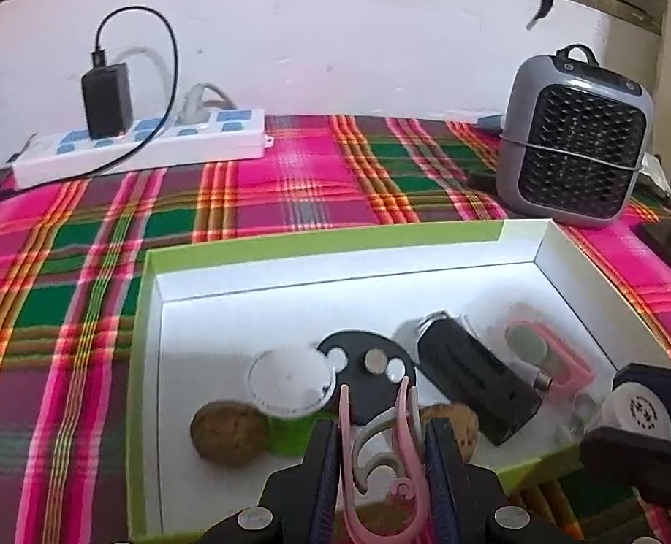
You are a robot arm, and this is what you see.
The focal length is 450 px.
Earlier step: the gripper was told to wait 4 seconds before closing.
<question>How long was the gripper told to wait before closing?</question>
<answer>4 seconds</answer>
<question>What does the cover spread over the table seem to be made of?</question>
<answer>It seems to be made of woven fabric.</answer>
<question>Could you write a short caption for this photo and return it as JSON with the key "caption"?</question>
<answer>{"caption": "A gripper reaches over a shallow box of small items on a colourful plaid cloth"}</answer>
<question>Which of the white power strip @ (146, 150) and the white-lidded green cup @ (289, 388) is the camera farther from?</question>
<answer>That's the white power strip.</answer>
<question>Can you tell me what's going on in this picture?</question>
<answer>A gripper with dark fingers is in front of a curved pink and grey object at a shallow box of assorted small items, with a power strip and a grey device with a grille behind it.</answer>
